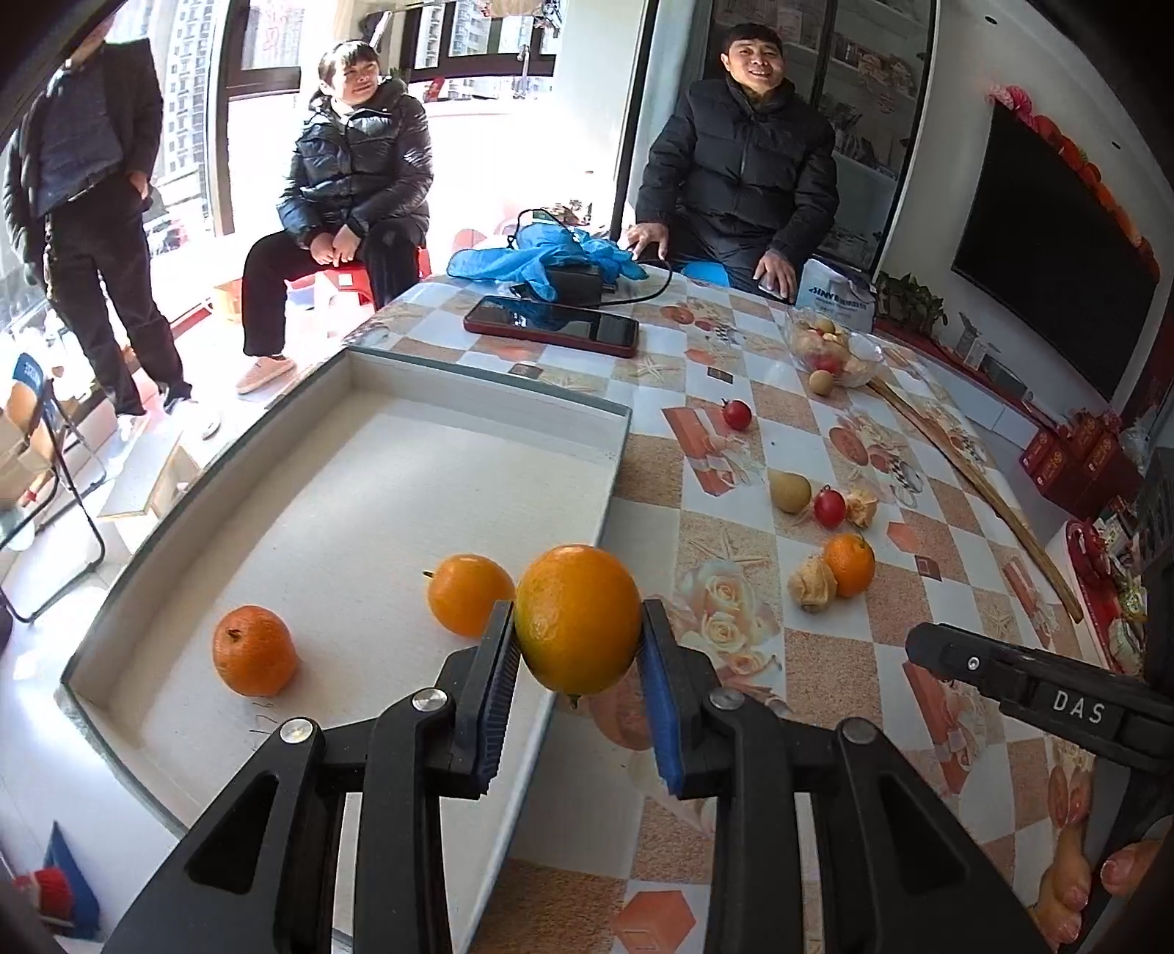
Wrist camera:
Could a parallel gripper set to 2 cm close around the large round orange? Return a boolean. -> False
What's farther from the viewpoint: the large round orange or the patterned table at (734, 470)? -> The patterned table
Where along the depth axis is the shallow white tray, counting from the camera? A rough figure will do. -> Approximately 28 cm
How long would a straight line from the patterned table to the shallow white tray at (456, 382) be? A rough figure will do. -> Approximately 20 cm
